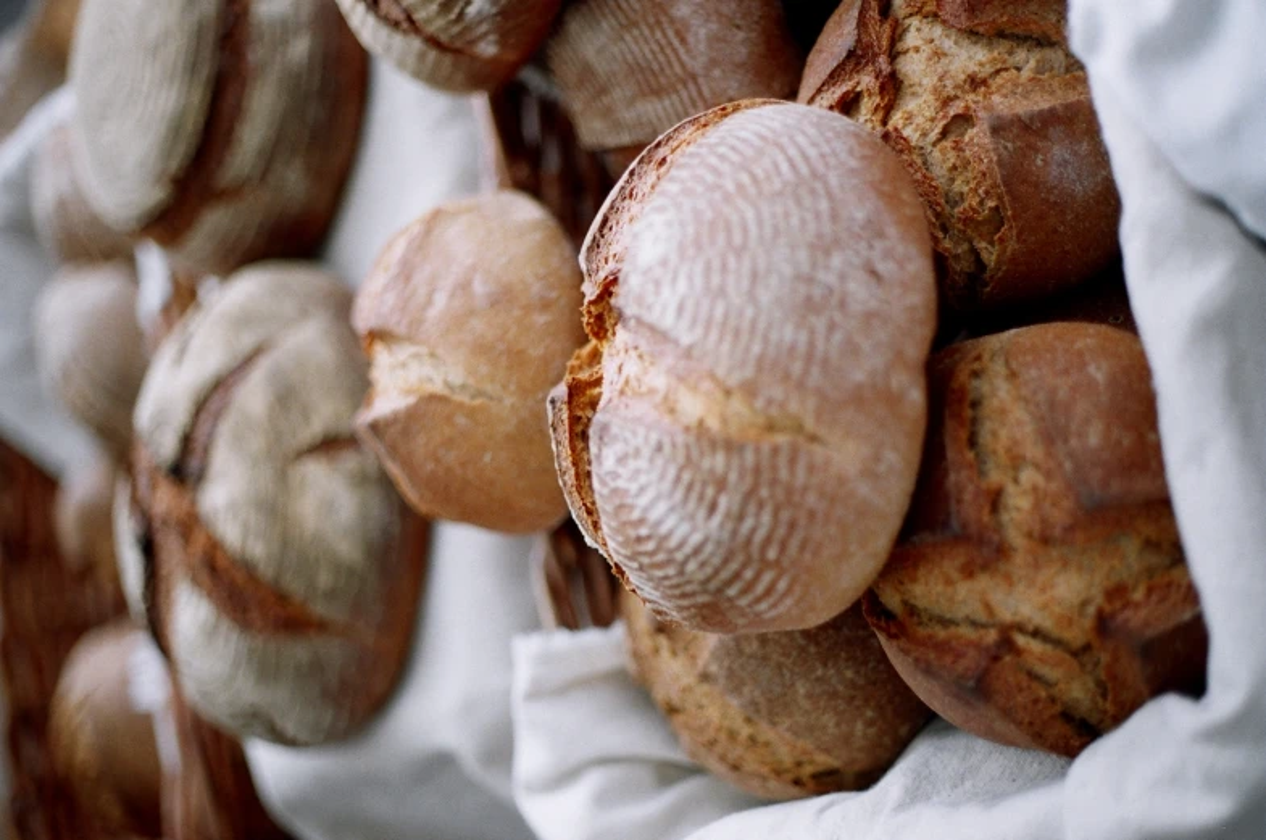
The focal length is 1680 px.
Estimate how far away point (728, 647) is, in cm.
98.5
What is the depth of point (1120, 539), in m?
0.79
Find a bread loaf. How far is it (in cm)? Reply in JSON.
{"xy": [749, 366], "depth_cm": 78.5}
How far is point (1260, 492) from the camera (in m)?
0.76
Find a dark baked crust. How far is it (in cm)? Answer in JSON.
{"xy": [1042, 544], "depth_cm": 78.7}
